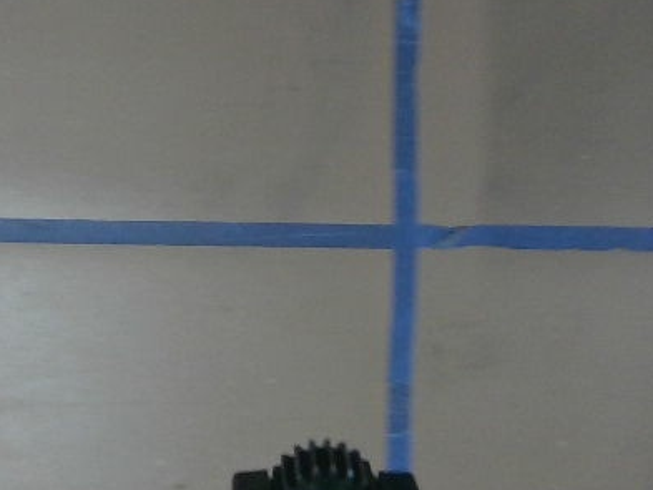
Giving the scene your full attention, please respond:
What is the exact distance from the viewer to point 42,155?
11.89 inches

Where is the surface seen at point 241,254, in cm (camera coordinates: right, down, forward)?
(-3.5, 0.4, 31.4)

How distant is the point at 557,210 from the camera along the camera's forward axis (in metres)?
0.32

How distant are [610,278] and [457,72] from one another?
0.10m

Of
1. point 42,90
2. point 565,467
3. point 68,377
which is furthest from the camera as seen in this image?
point 565,467

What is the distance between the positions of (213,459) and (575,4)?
0.773 ft

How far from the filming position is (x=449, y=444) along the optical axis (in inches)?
13.14

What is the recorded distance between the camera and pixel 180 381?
0.32 meters

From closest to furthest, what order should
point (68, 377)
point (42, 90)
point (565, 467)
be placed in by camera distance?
1. point (42, 90)
2. point (68, 377)
3. point (565, 467)

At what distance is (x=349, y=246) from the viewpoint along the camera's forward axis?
1.039 feet

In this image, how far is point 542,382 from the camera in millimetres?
332

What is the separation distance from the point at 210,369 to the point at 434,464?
0.10m

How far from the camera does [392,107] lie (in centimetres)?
30.8

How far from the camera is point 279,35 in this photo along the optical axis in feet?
0.99

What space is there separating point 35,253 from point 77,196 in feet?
0.10

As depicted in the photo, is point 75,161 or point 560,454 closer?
point 75,161

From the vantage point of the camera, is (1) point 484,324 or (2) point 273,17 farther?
(1) point 484,324

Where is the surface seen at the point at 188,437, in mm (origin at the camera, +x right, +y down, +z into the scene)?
(-59, 82, 326)

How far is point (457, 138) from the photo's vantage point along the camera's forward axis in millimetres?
312

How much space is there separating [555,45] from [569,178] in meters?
0.05

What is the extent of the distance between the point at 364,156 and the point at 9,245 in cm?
14.9

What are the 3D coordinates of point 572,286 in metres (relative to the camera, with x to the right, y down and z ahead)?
(0.100, 0.017, 0.326)

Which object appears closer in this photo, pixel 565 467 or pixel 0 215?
pixel 0 215
